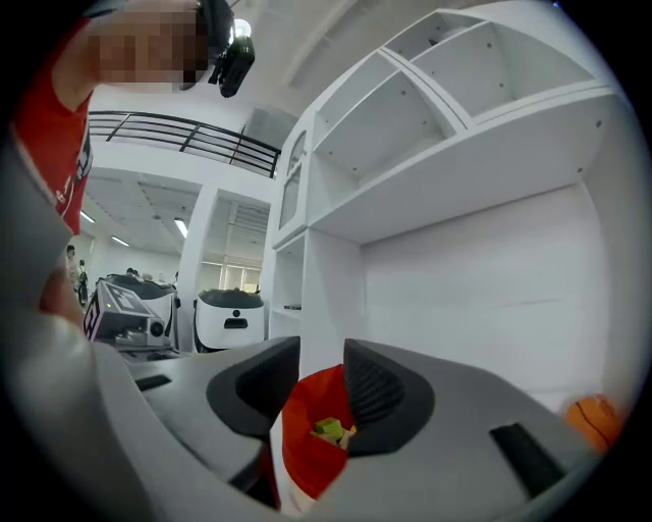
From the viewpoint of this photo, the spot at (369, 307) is 49 centimetres away.
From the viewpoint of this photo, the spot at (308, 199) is 43 centimetres away.
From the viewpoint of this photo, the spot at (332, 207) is 34 centimetres away.
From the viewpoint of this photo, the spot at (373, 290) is 49 centimetres away.
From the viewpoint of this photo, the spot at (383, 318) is 44 centimetres away.
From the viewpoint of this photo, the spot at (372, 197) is 28 centimetres away.
